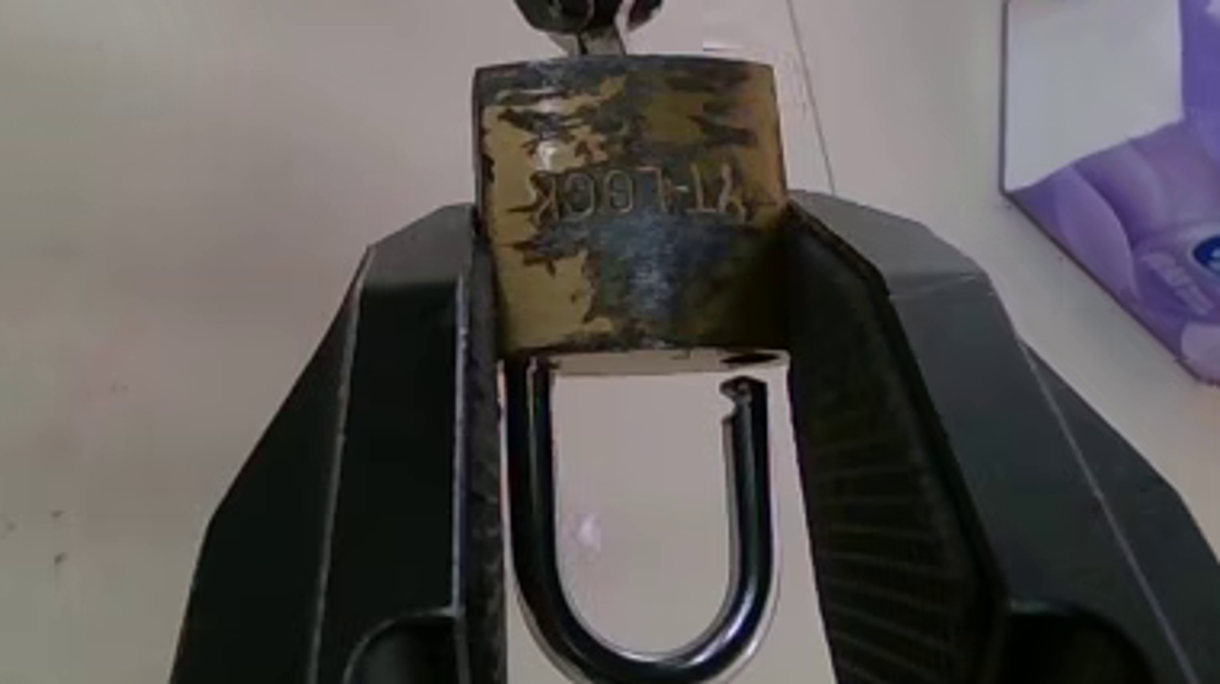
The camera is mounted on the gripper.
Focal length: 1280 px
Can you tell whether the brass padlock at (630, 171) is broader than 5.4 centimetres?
no
